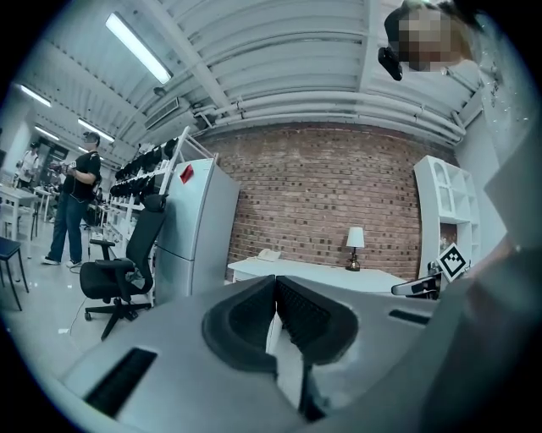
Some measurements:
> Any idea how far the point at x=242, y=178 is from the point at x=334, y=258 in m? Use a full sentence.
The straight-line distance between the point at x=242, y=178 and the point at x=334, y=258 is 1.39 m.
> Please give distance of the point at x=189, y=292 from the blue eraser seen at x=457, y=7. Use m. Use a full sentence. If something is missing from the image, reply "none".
none
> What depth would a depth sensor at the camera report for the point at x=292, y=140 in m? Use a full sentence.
In camera coordinates, the point at x=292, y=140 has a depth of 1.49 m.
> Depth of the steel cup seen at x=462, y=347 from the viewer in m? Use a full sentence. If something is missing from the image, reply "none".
none
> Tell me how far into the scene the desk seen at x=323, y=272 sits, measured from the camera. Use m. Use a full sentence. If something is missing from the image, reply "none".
Measured from the camera, the desk seen at x=323, y=272 is 0.87 m away.
